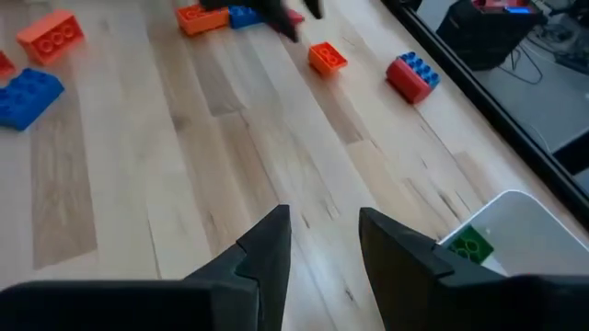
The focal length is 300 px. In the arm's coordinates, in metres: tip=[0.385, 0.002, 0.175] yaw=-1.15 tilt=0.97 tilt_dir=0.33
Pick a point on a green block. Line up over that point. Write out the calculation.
Green block: pixel (472, 243)
Spot straight below the gripper: (282, 307)
Error right in the image ~ 0.177 m
Error up in the image ~ 0.055 m
Image right, in the arm's axes = (cos(yaw), sin(yaw)) = (cos(-1.15), sin(-1.15)) = (0.408, -0.913)
Image up, in the arm's axes = (-sin(yaw), cos(yaw)) = (0.913, 0.408)
Move = error right * image right + error up * image up = 0.177 * (0.408, -0.913) + 0.055 * (0.913, 0.408) = (0.122, -0.139) m
Goal = tip + move = (0.385, 0.002) + (0.122, -0.139) = (0.507, -0.137) m
Distance to move = sqrt(0.122**2 + (-0.139)**2) = 0.185 m
Already lined up (within 0.02 m)? 0.185 >= 0.02, so no
